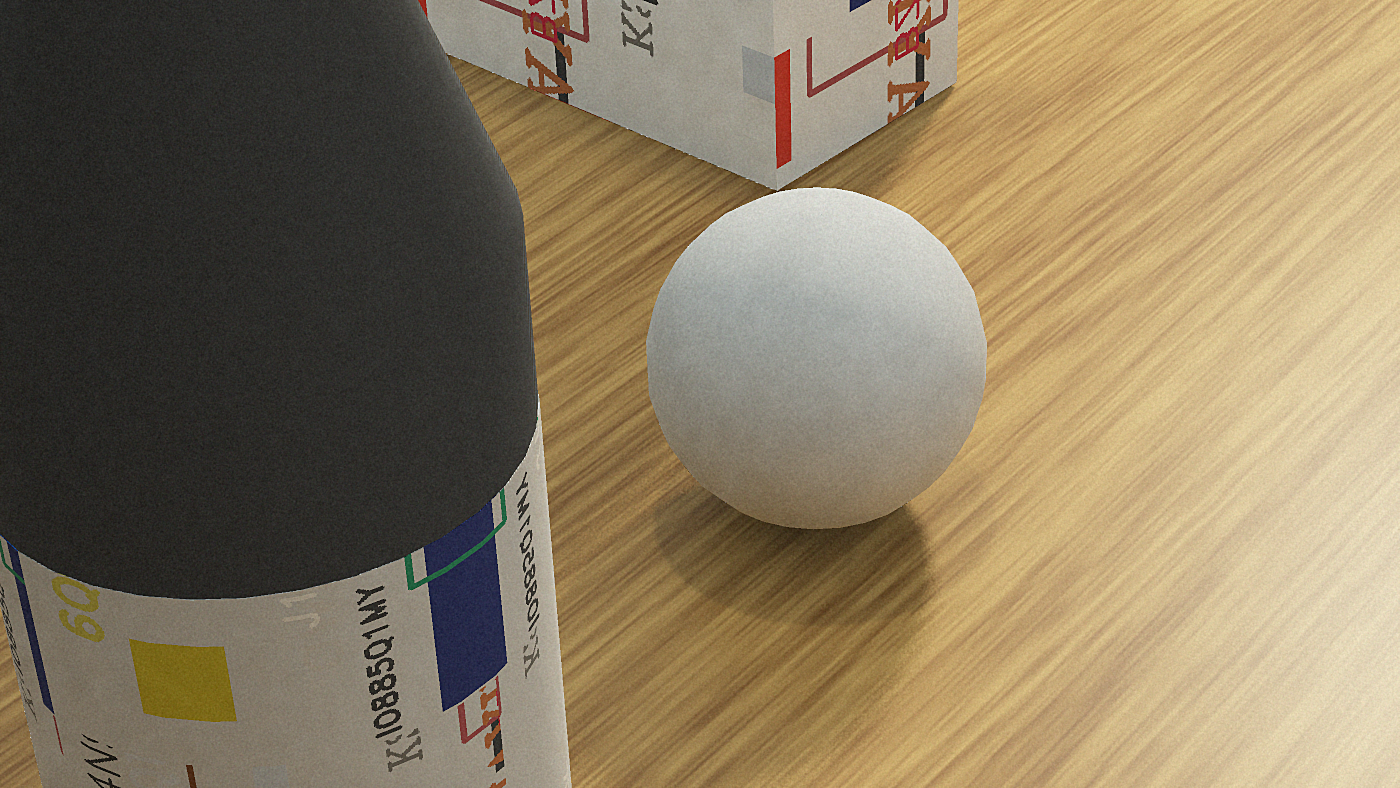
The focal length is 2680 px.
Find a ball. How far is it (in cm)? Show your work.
Location: (816, 358)
Opposite edges: (816, 188), (816, 528)
Apparent span = 528 - 188 = 340 px
Actual span ≈ 5.5 cm
Distance = focal length * actual span / apparent span = 2680 * 5.5 / 340 = 43.4 cm
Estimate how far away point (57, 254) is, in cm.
24.7
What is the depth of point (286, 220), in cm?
24.6
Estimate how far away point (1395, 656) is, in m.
0.424
